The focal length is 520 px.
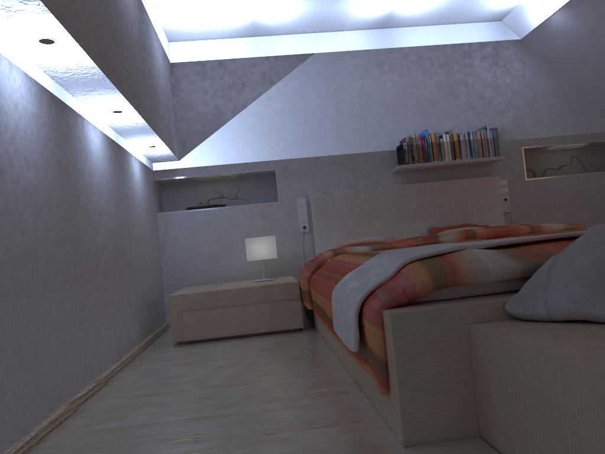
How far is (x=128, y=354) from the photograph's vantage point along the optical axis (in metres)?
2.97

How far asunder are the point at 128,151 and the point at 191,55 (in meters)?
1.32

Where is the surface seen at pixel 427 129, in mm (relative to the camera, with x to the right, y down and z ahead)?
(1043, -811, 4375)

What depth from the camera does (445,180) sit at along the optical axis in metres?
4.58

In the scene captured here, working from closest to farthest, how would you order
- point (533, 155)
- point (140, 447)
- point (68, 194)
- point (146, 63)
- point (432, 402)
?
point (432, 402) < point (140, 447) < point (68, 194) < point (146, 63) < point (533, 155)

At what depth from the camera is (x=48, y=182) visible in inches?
81.8

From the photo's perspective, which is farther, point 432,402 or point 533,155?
point 533,155

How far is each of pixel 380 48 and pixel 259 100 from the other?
3.80 feet

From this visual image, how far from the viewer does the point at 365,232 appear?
439cm

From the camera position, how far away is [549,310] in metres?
1.33

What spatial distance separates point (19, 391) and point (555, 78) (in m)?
4.77

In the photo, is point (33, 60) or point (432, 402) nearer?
point (432, 402)

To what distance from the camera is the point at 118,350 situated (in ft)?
9.27

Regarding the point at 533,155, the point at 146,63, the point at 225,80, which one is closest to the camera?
the point at 146,63

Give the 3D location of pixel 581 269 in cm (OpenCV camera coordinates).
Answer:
(72, 11, 135)

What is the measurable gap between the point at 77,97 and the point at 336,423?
6.28 feet

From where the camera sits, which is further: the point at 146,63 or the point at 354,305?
the point at 146,63

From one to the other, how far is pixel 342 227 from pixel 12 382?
306cm

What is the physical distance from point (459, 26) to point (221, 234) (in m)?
2.78

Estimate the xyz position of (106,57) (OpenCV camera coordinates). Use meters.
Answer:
(-0.86, -0.74, 2.28)

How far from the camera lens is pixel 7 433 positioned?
1567 millimetres

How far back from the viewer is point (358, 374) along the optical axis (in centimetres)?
200

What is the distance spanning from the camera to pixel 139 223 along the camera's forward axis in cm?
364
